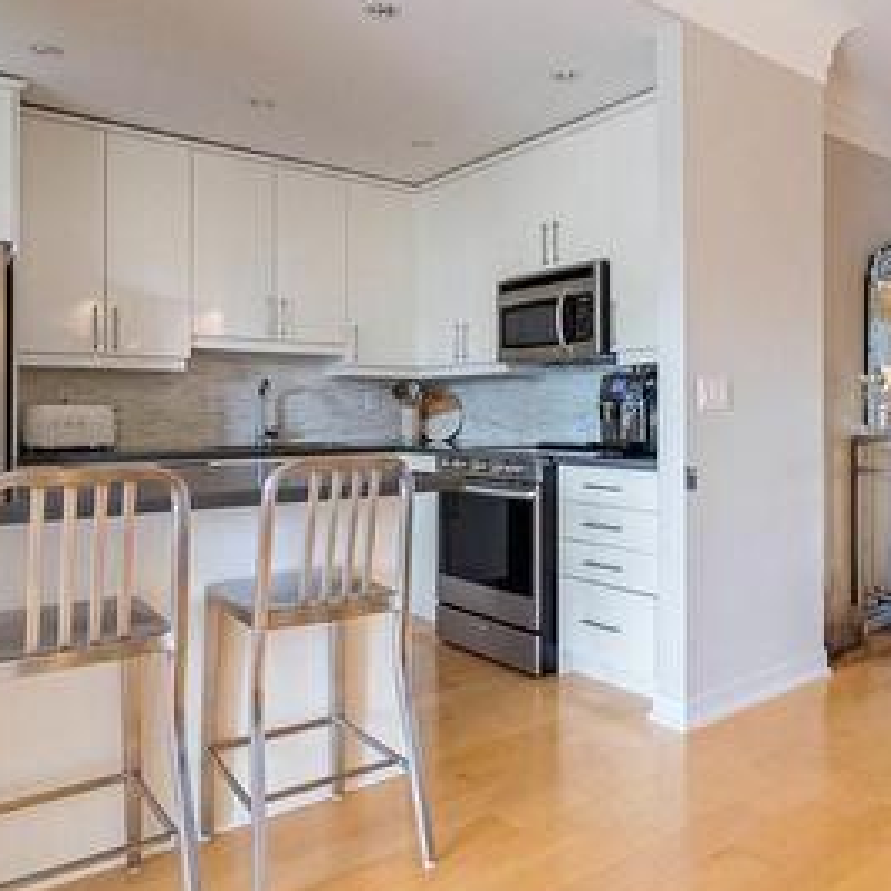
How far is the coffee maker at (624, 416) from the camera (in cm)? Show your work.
Opposite edges: (627, 365), (627, 455)
Actual size ≈ 39.7 cm
Apparent size = 455 - 365 = 90 px
Focal length ≈ 820 px
Distance from the camera = focal length · actual size / apparent size = 820 · 39.7 / 90 = 361.7 cm
